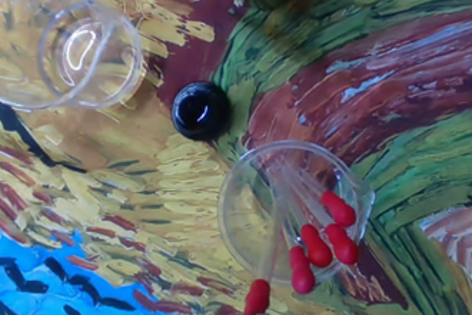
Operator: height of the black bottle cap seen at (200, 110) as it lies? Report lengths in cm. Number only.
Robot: 2.0
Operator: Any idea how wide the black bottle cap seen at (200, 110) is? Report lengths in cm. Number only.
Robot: 4.2
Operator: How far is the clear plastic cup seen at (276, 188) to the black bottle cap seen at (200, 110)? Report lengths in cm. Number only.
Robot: 8.1
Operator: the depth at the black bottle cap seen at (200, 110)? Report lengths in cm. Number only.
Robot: 47.0
